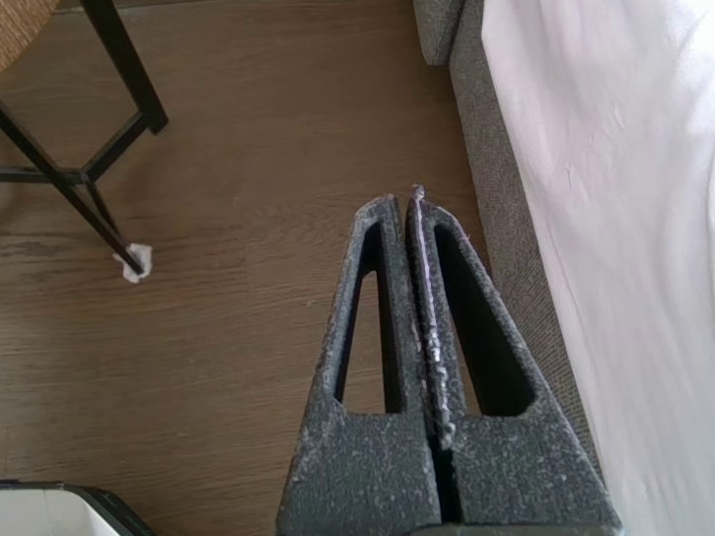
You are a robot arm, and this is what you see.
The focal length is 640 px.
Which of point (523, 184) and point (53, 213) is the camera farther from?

point (53, 213)

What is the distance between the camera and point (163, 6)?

1038 mm

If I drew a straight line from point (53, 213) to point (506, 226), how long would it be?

659 mm

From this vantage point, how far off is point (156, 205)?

927 mm

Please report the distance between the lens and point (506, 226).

656 mm

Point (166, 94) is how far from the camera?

985 mm

